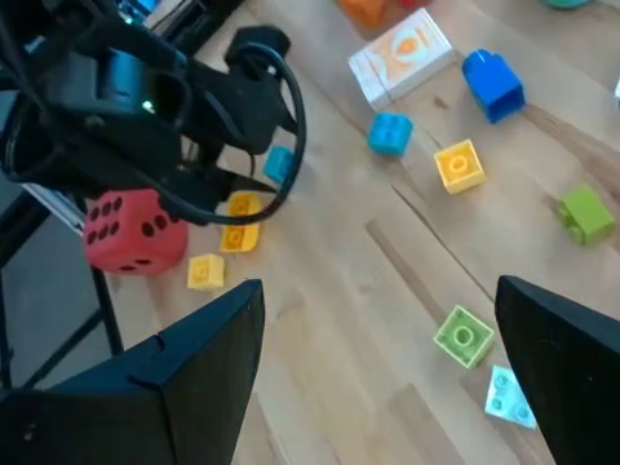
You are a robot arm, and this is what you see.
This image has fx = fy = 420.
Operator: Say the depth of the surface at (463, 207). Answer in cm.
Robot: I'd say 34.1 centimeters.
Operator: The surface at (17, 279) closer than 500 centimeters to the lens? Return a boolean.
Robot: true
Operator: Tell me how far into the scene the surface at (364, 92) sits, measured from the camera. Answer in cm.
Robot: It's about 41.0 centimeters away.
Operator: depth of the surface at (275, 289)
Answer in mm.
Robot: Estimated at 422 millimeters.
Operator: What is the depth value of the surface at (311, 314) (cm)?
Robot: It's 39.1 centimeters away.
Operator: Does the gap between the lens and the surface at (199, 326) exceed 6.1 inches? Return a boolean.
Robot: false
